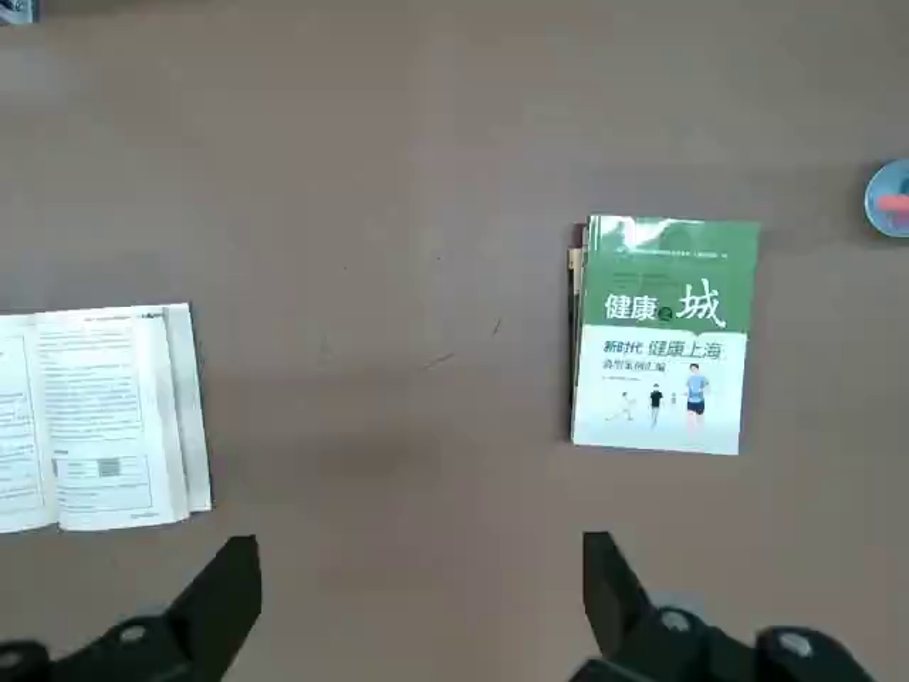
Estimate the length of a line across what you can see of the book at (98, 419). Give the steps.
Real size ~ 23.6 cm
Opposite edges: (92, 310), (106, 529)
Size in the image = sqrt((106 - 92)**2 + (529 - 310)**2) = 219 px
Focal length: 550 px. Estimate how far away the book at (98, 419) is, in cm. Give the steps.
Depth = focal length * real size / size in the image = 550 * 23.6 / 219 = 59.3 cm
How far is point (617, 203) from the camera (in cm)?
59.6
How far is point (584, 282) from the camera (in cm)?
56.6
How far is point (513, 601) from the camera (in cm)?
63.4
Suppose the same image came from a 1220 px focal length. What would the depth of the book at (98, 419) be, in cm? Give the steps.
Depth = focal length * real size / size in the image = 1220 * 23.6 / 219 = 131.5 cm
